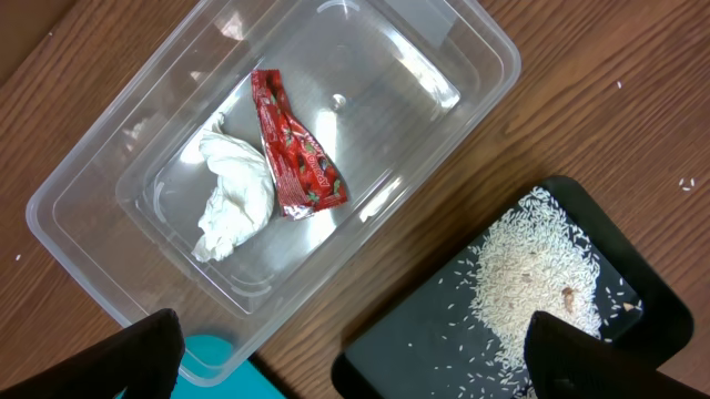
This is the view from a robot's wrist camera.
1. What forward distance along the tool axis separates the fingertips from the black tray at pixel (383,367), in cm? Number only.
18.1
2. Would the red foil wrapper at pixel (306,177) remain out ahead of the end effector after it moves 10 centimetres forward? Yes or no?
yes
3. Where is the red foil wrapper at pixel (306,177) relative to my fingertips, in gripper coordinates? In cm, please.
left by 4.1, then down by 4.3, then forward by 22.1
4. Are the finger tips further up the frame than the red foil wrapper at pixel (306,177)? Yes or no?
no
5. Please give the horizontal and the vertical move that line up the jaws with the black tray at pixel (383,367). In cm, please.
right by 3.0, then down by 22.8
